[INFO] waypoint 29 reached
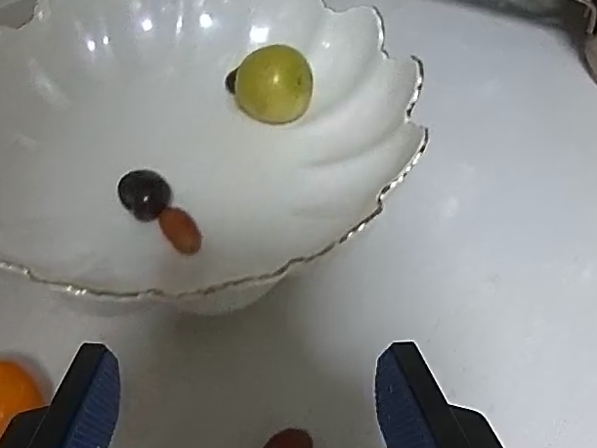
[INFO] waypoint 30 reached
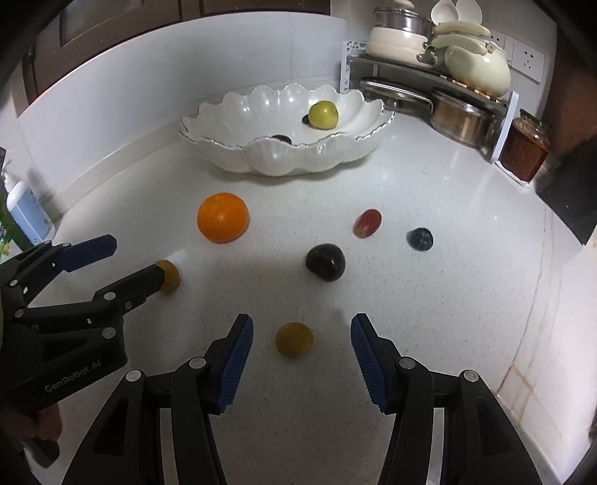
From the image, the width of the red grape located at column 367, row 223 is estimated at 20 millimetres.
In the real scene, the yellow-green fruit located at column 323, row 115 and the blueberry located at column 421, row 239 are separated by 240 millimetres, point to point.
